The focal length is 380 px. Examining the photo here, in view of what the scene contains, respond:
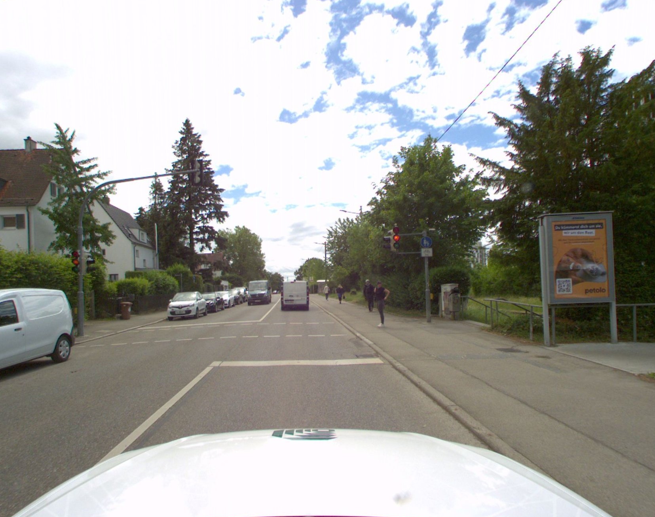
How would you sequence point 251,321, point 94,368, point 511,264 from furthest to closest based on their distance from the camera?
point 251,321 → point 511,264 → point 94,368

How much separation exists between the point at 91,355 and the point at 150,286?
58.2 ft

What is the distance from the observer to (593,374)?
625 centimetres

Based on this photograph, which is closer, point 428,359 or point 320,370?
point 320,370

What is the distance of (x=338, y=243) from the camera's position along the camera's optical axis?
67965mm

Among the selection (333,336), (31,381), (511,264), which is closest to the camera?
(31,381)

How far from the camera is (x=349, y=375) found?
6529 millimetres

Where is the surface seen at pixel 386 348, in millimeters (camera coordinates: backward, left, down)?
(-8989, -1323, 2081)

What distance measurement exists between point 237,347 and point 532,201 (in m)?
8.61

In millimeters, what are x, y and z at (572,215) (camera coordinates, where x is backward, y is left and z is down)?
(-9066, -5384, -906)

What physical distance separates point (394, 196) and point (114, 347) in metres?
14.2

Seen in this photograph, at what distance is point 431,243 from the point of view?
48.2 feet

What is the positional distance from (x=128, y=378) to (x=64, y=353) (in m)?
3.67

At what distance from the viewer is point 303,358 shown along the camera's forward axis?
8081 mm

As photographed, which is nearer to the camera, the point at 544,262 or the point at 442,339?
the point at 544,262

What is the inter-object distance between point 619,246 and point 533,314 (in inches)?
101

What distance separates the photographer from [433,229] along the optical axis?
1726cm

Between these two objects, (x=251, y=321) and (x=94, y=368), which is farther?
(x=251, y=321)

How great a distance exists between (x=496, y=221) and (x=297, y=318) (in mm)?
9798

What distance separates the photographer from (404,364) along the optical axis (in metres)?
7.13

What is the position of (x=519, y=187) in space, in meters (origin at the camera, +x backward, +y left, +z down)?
(-11.49, -5.36, -1.96)

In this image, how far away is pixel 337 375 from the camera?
257 inches

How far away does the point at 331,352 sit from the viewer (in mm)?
8795
